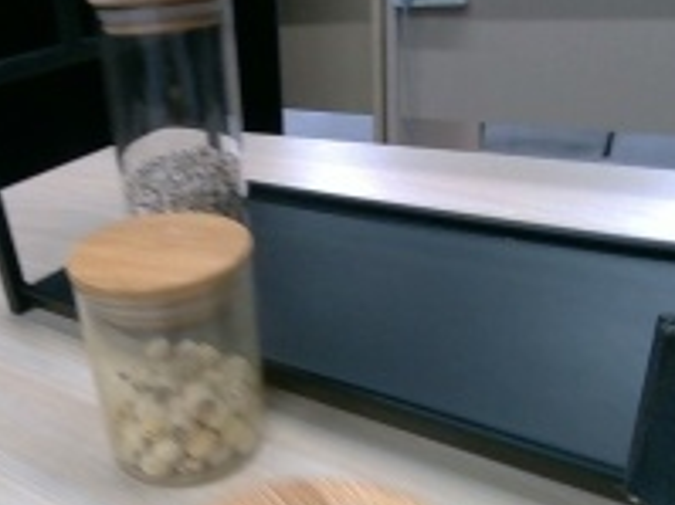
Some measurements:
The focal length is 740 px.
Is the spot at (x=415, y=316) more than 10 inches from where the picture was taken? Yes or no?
Yes.
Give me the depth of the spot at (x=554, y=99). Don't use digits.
Seventy-eight inches.
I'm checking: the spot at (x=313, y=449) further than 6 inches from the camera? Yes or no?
Yes.
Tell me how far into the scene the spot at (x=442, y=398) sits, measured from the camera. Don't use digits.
Thirteen inches.
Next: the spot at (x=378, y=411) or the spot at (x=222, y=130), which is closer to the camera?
The spot at (x=378, y=411).
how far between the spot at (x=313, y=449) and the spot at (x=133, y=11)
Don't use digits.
Nine inches.
